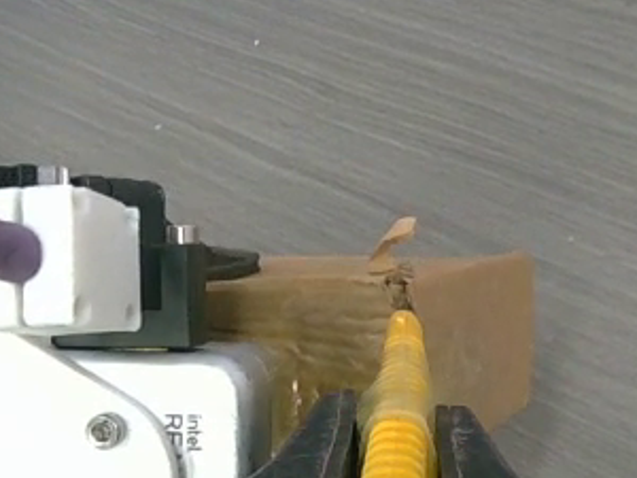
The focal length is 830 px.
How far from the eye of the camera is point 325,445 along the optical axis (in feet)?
0.38

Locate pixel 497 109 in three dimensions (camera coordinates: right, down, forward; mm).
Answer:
(90, -65, 418)

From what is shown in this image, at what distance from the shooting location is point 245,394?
12.6cm

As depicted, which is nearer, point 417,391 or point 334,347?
point 417,391

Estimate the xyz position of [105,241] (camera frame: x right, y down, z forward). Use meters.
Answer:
(-0.027, 0.001, 0.112)

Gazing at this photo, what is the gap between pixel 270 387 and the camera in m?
0.14

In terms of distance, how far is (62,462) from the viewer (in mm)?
124

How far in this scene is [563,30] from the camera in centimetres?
42.6

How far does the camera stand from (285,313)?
7.53 inches

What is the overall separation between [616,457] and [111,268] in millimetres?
273

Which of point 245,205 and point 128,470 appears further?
point 245,205

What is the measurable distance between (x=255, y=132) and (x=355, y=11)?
0.09 m

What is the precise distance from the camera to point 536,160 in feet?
1.31

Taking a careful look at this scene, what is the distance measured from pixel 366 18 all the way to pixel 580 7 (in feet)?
0.38

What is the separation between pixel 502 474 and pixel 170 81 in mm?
425

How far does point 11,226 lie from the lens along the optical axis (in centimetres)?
10.1

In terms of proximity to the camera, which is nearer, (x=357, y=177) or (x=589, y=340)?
(x=589, y=340)
